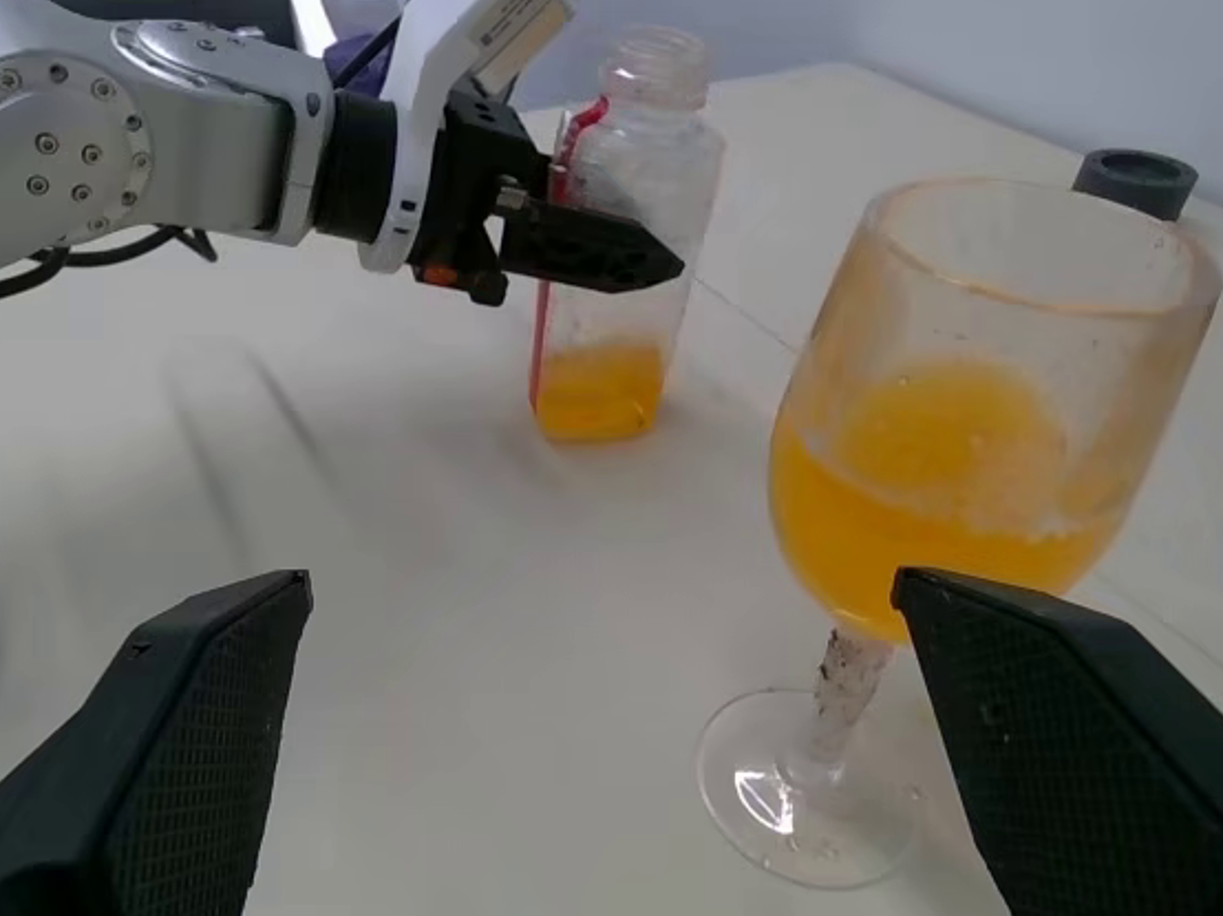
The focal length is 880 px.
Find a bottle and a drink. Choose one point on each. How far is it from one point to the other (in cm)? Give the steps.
Bottle: pixel (639, 157), depth ≈ 30.1 cm
Drink: pixel (941, 471), depth ≈ 15.5 cm
Difference across the image ≈ 12.1 cm
Depth difference = 30.1 - 15.5 = 14.6 cm
Distance = sqrt(difference across the image^2 + depth difference^2) = sqrt(12.1^2 + 14.6^2) = 19.0 cm
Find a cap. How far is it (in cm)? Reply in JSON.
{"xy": [1153, 184], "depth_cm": 48.2}
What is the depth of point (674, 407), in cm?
38.6
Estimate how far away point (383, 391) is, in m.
0.39
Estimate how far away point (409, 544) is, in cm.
32.4
